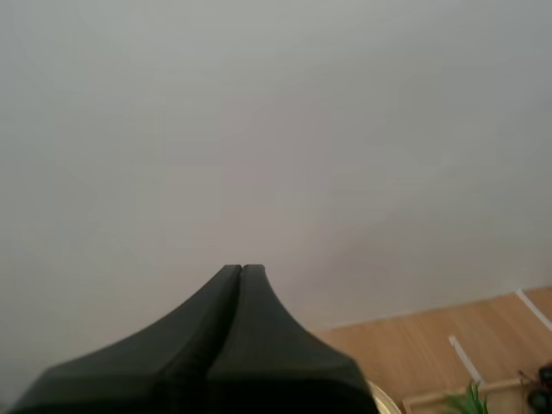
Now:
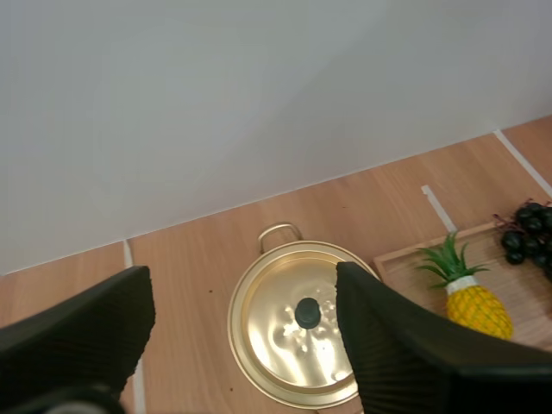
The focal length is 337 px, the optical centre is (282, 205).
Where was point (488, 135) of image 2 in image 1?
[510, 294]
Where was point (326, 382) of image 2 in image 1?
out of view
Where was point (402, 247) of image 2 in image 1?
[430, 393]
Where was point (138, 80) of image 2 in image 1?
[231, 237]
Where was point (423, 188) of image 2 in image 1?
[451, 339]
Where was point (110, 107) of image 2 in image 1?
[208, 252]
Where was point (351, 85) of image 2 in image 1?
[380, 248]
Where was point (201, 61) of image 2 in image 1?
[274, 228]
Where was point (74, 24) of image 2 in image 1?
[204, 205]
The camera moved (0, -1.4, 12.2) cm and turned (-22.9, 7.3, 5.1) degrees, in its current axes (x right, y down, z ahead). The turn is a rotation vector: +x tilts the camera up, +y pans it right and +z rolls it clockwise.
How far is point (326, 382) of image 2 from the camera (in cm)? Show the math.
In image 1: out of view, so can't triangulate
Estimated depth ~ 32.1 cm
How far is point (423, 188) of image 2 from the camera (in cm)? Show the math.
In image 1: (451, 339)
Lens distortion: small
With the camera's turn undone = (451, 339) rotated by (22.9, -7.3, -5.1) degrees = (396, 183)
Shift in x = 396 - 423 = -27 px
Pixels from centre = 396 - 282 = 114 px
Depth = (focal length * move right - pixels from centre * move ahead) / shift = (337 * 0 - 114 * 12.2) / (-27) = (0 - 1390.8) / (-27) = -1390.8 / (-27) = 51.5 cm
